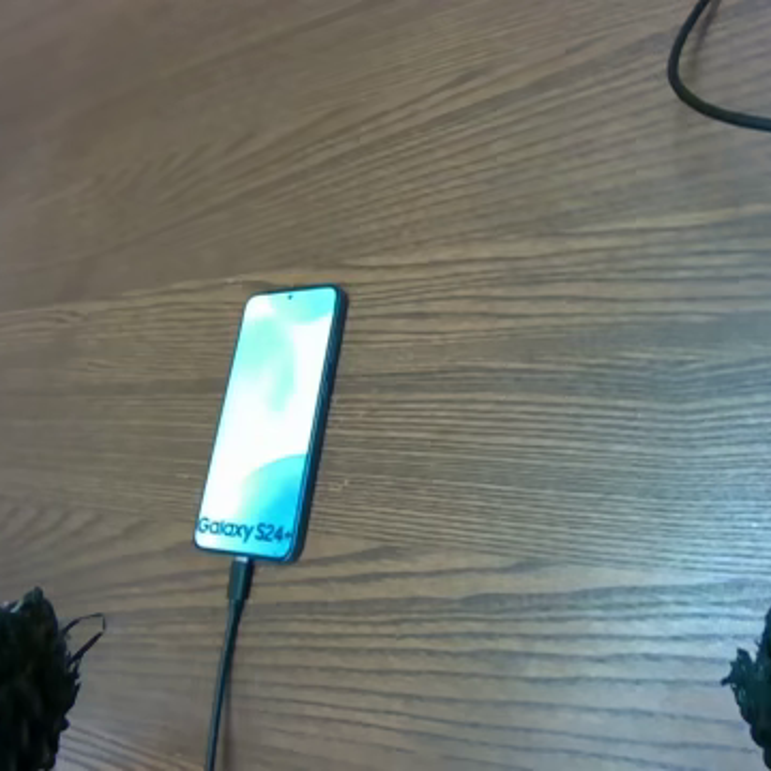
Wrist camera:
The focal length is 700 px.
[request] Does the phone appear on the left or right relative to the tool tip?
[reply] left
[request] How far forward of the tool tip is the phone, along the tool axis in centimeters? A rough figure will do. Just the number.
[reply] 28
